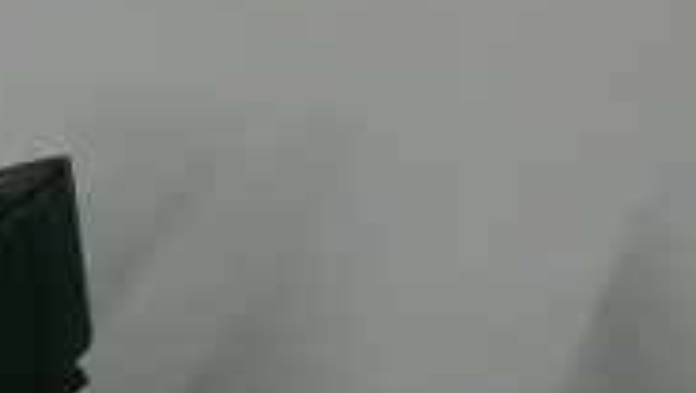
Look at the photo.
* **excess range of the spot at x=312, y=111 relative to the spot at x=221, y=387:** 26 mm.
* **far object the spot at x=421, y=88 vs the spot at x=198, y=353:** The spot at x=421, y=88.
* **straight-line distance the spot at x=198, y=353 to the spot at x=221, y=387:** 6 mm.
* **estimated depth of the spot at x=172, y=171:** 140 mm.
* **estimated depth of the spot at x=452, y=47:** 162 mm.
